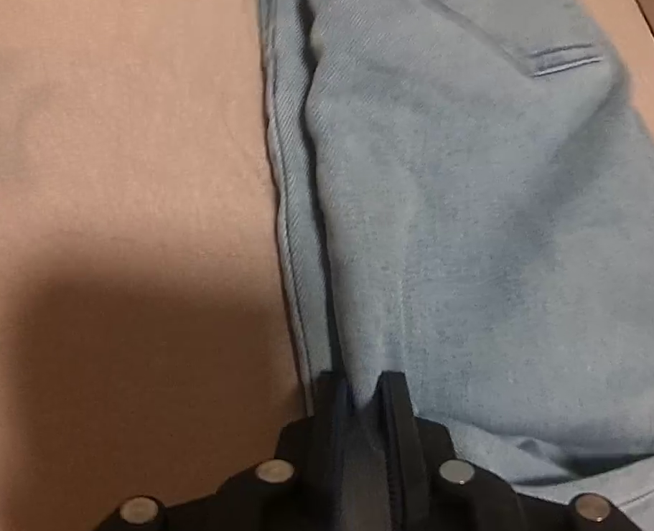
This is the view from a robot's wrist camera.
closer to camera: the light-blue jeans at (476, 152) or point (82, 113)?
Point (82, 113).
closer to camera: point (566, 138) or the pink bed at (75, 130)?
The pink bed at (75, 130).
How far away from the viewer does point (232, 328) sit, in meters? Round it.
0.14 m.
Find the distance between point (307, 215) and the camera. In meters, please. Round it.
0.15 m.
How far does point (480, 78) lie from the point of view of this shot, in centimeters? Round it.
18 cm.
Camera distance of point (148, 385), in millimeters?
132 mm.
